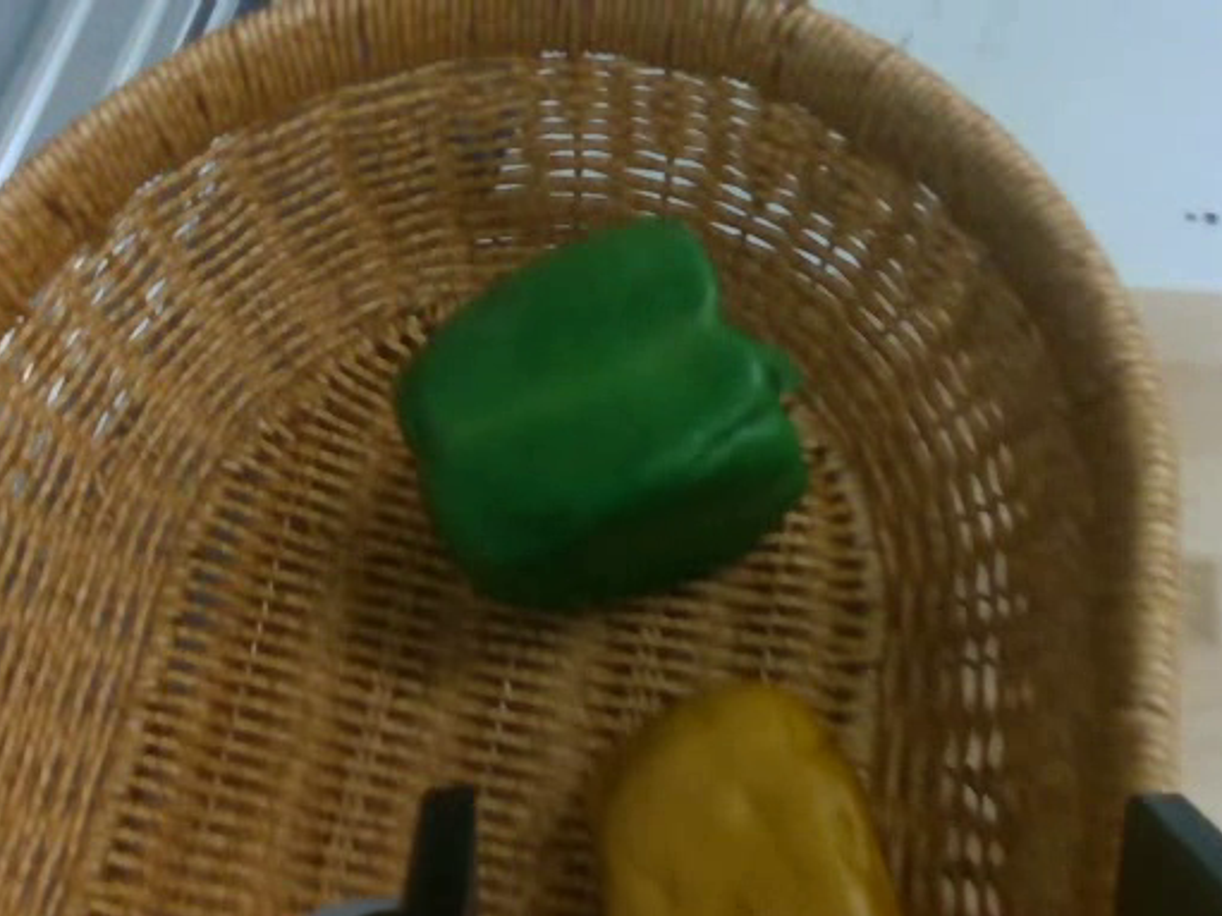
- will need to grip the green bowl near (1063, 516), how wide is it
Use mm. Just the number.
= not in frame
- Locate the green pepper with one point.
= (599, 441)
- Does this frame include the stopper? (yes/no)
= no
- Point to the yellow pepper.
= (754, 888)
